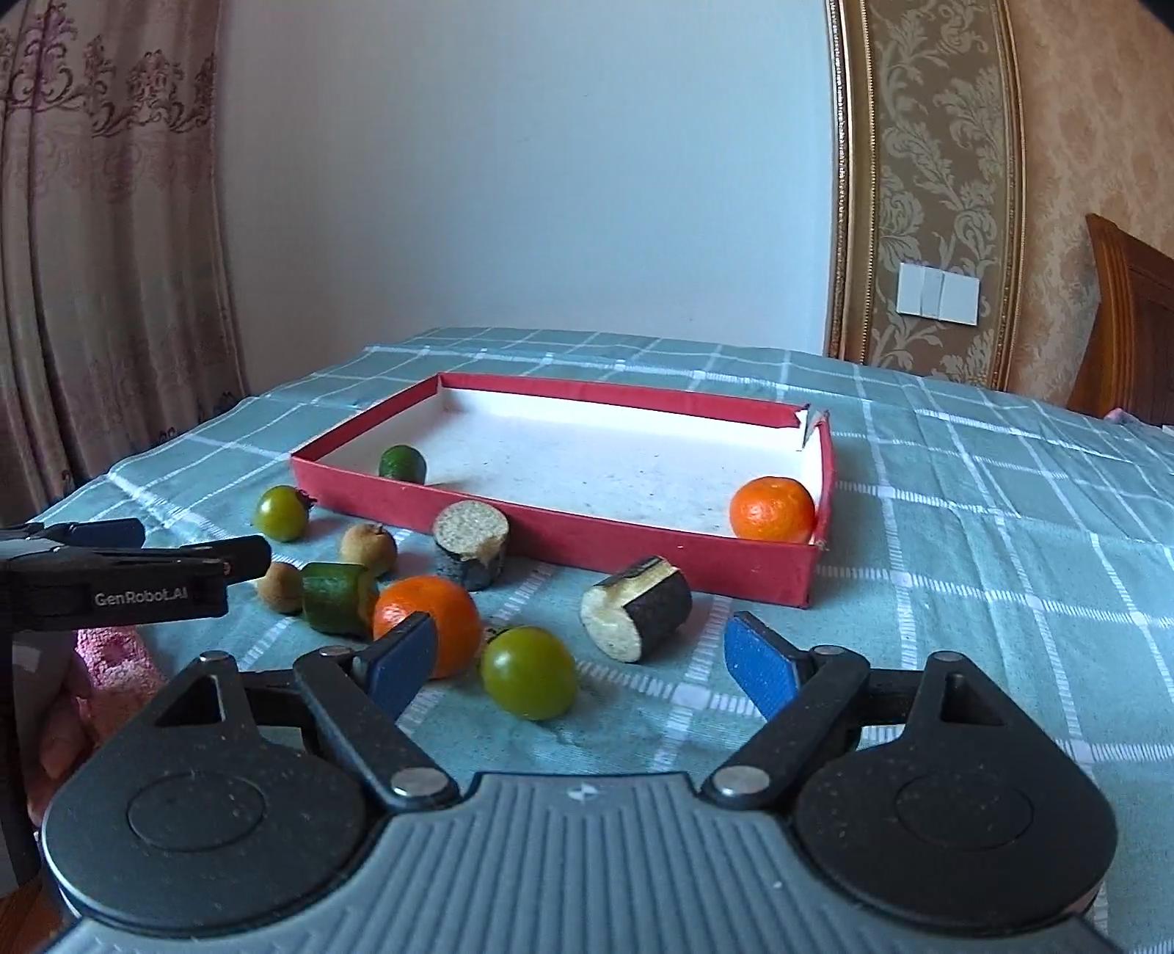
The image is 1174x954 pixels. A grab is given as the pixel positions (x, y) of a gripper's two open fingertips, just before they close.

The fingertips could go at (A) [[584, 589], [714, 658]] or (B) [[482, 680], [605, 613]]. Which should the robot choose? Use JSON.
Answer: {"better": "A", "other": "finger_hits_object"}

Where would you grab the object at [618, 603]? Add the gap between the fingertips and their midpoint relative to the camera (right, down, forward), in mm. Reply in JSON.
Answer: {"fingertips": [[566, 626], [705, 618]], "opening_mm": 59, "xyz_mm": [24, 56, 224]}

